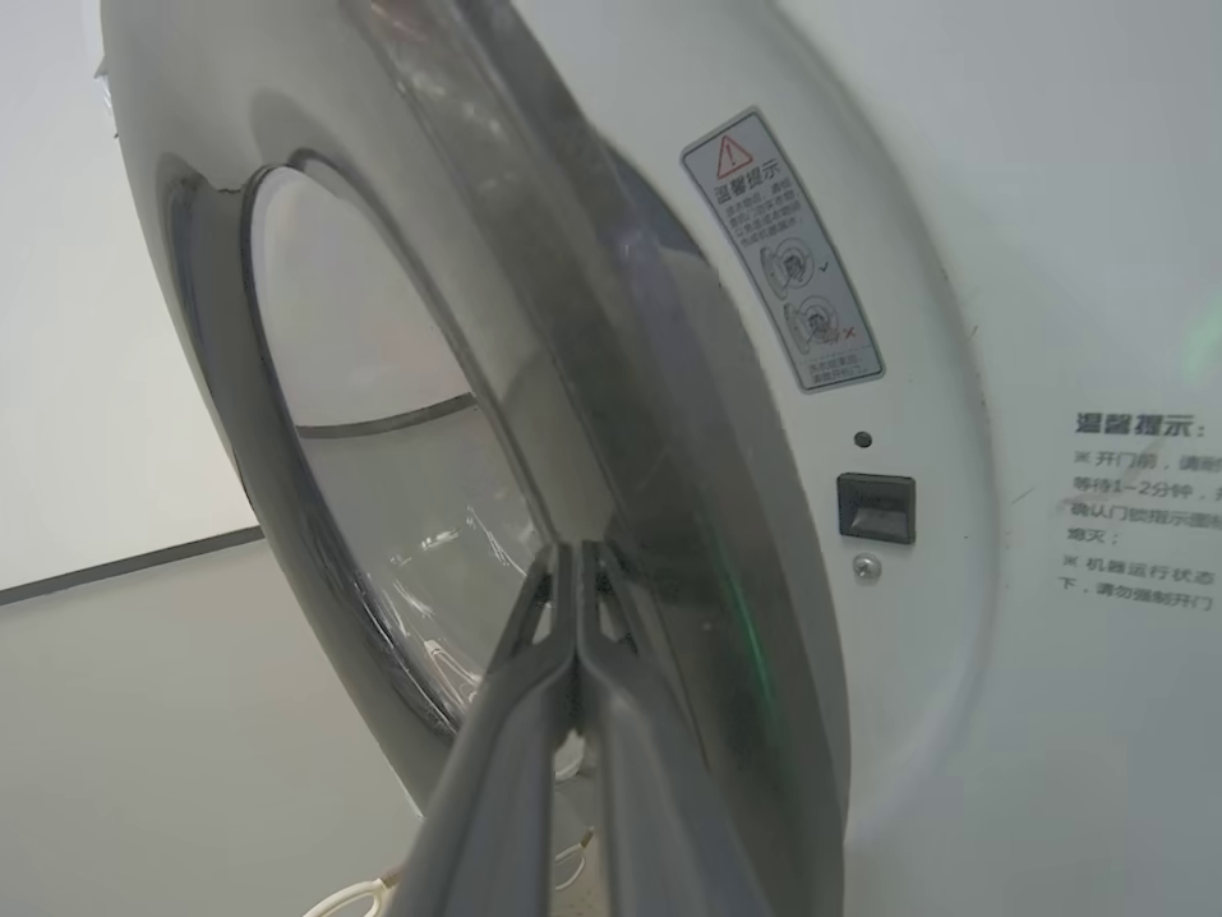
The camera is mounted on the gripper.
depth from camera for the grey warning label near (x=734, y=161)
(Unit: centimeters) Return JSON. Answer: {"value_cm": 16.5}
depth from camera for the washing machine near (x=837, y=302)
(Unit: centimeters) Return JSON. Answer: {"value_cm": 16.2}
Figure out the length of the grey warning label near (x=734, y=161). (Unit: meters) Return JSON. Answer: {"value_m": 0.077}
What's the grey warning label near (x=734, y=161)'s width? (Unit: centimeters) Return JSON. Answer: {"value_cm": 2.2}
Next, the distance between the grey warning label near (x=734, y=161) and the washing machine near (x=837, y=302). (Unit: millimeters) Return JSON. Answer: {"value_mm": 47}
